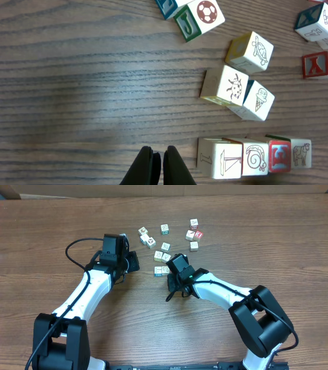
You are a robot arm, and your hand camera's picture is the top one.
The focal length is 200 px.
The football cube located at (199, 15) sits 174 millimetres from the camera.
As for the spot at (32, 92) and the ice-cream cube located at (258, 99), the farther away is the ice-cream cube located at (258, 99).
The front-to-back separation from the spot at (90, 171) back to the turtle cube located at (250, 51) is 31 millimetres.
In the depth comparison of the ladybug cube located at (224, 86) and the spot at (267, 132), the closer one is the ladybug cube located at (224, 86).
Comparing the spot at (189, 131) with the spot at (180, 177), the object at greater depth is the spot at (189, 131).
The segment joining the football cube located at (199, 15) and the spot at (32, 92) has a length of 153 millimetres.
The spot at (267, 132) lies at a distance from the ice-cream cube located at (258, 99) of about 65 millimetres.
